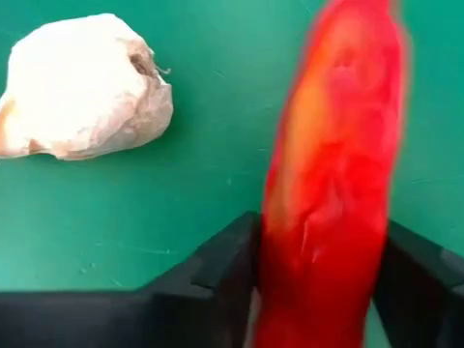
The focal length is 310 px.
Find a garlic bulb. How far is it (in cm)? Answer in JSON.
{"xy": [84, 106], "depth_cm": 8.5}
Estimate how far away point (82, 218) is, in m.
0.115
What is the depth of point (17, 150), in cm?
9.4
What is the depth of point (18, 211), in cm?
11.5
